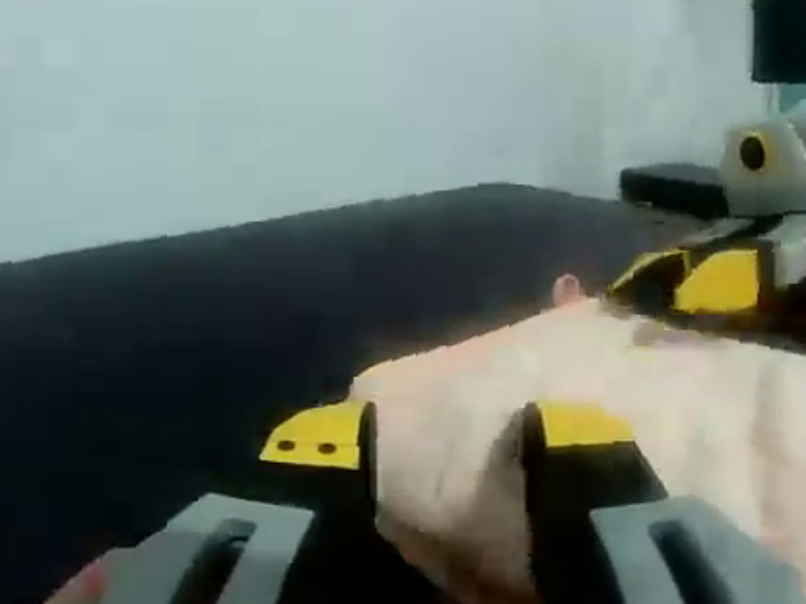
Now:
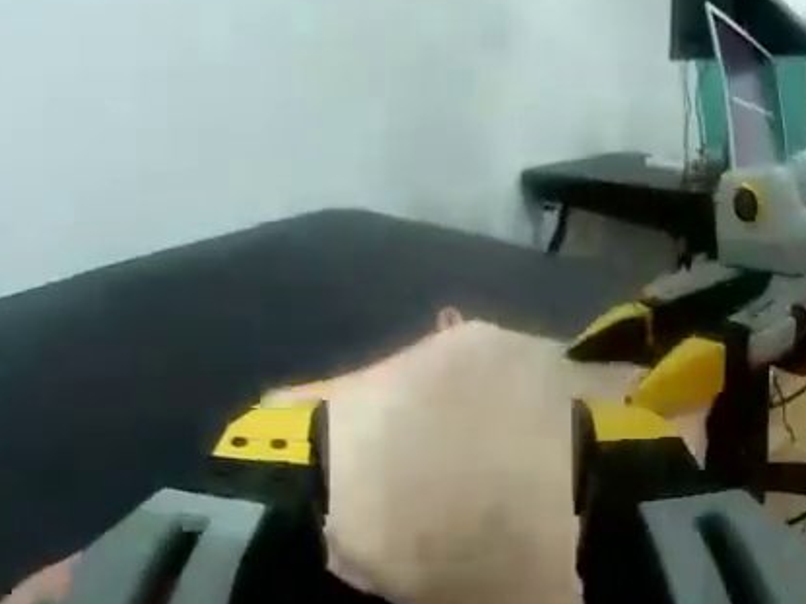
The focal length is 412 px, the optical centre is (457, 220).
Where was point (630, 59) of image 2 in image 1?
[700, 76]
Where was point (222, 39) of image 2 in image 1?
[433, 15]
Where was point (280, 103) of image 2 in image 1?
[472, 83]
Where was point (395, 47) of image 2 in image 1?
[550, 48]
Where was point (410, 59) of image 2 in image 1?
[559, 60]
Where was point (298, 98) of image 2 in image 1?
[485, 80]
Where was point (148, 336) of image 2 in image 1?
[464, 261]
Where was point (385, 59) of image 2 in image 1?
[544, 57]
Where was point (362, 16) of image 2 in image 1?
[529, 17]
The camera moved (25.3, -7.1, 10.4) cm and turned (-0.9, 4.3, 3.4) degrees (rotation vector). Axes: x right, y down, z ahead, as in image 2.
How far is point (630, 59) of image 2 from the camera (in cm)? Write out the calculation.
In image 1: (700, 76)
Lens distortion: too large to triangulate
Estimated depth ≈ 179.1 cm
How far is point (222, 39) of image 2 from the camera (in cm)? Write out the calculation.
In image 1: (433, 15)
Lens distortion: too large to triangulate
Estimated depth ≈ 51.1 cm
